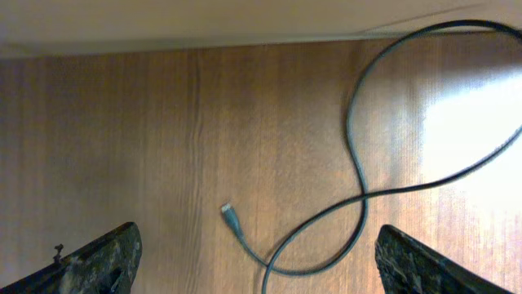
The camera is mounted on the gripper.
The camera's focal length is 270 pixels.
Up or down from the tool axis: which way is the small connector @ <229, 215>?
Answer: down
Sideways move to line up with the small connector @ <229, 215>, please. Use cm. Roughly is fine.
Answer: left: 4 centimeters
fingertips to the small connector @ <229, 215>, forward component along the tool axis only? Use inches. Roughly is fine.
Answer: 8 inches
